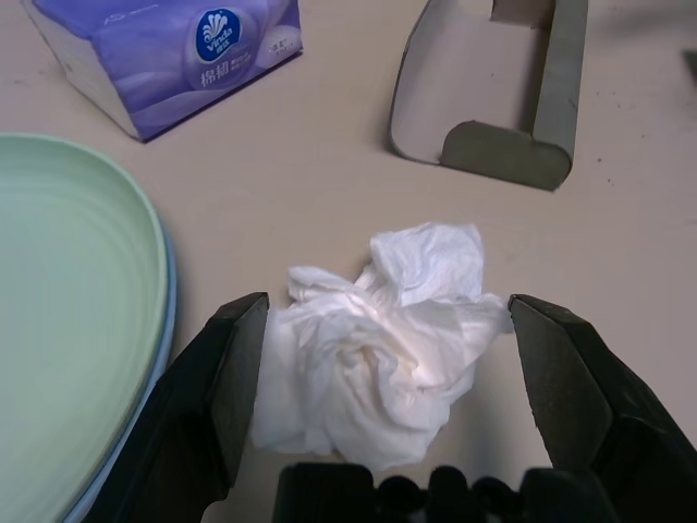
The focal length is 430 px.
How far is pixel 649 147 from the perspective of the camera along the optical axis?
212mm

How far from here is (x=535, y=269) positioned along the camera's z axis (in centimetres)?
17.3

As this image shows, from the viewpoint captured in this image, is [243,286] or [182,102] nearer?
[243,286]

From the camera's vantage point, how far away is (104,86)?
8.15 inches

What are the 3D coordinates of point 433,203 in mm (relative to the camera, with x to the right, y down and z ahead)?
(38, -27, 195)

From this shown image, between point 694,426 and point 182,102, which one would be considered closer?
point 694,426

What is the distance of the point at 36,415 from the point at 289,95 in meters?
0.193

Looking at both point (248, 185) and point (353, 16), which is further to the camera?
point (353, 16)

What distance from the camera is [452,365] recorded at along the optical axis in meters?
0.124

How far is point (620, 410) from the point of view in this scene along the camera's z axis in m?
0.071

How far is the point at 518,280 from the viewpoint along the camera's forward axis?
170mm

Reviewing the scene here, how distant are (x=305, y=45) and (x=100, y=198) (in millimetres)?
170

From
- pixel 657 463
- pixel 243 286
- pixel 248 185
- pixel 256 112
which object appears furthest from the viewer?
pixel 256 112

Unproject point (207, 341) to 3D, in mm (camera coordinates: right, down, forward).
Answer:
(-30, 17, 89)

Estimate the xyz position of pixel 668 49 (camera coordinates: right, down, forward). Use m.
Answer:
(0.194, -0.129, 0.260)

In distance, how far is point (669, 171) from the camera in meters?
0.202

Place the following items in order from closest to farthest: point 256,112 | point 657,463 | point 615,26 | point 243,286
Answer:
point 657,463 → point 243,286 → point 256,112 → point 615,26

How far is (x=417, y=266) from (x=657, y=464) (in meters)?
0.092

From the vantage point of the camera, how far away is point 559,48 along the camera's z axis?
22.1 cm

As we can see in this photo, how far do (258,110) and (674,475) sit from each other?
0.232 meters

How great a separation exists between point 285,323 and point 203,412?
63 mm

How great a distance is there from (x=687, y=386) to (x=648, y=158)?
0.116m

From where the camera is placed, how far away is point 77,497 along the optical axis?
11.1 cm
